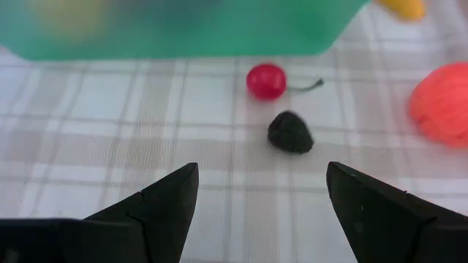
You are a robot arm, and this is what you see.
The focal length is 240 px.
(1) Should a rope on the shallow translucent teal plastic container near 53,29 be pulled rightwards to centre it in the frame?
Solution: yes
(2) To slide the orange round toy fruit near 439,97 to the nearest side edge of the photo, which way should it move, left or right?
Solution: right
